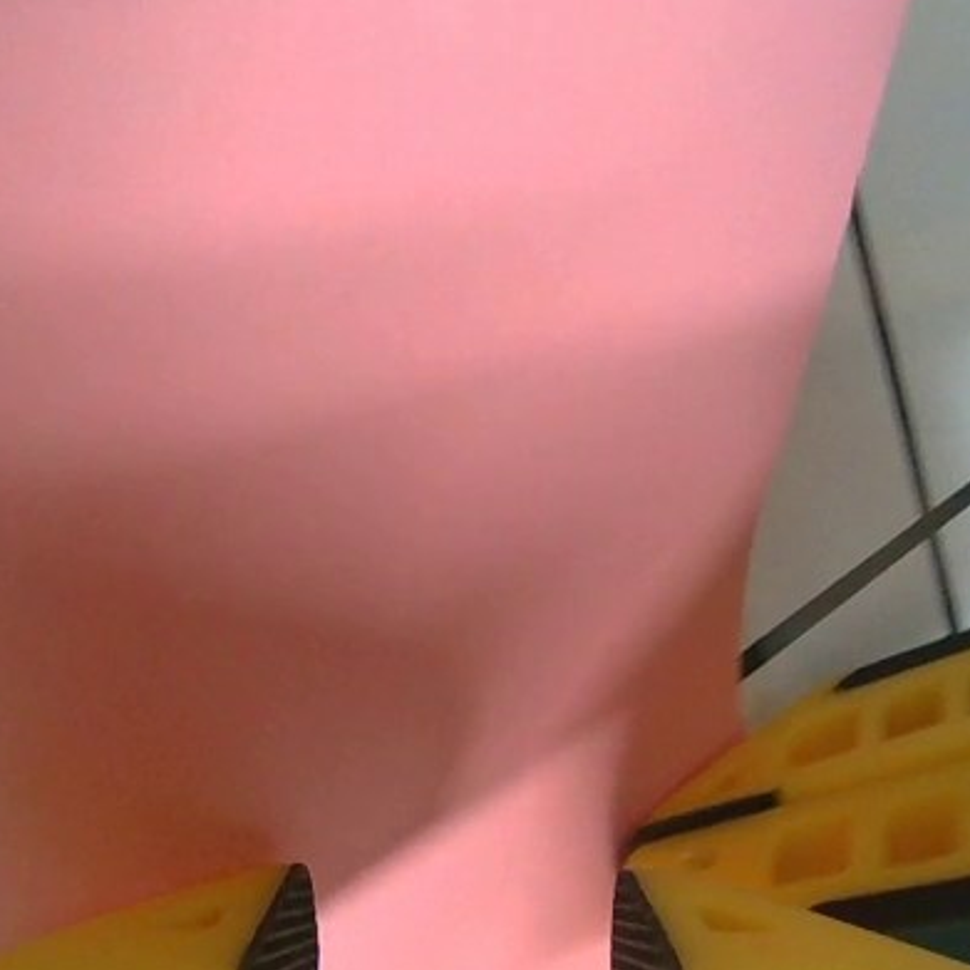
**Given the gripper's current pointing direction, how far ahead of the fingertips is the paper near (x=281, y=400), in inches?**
About 1.3 in.

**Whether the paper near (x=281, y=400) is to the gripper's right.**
no

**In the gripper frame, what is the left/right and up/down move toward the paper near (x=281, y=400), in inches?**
0.8 in left; 1.6 in up.

